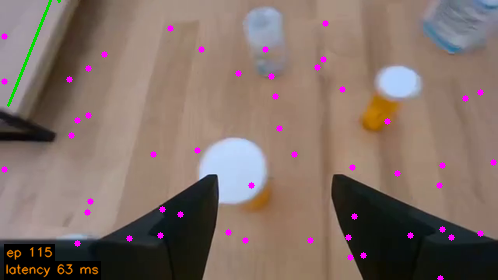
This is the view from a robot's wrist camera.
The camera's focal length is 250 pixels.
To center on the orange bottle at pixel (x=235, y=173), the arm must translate left.
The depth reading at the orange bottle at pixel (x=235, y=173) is 16.2cm.
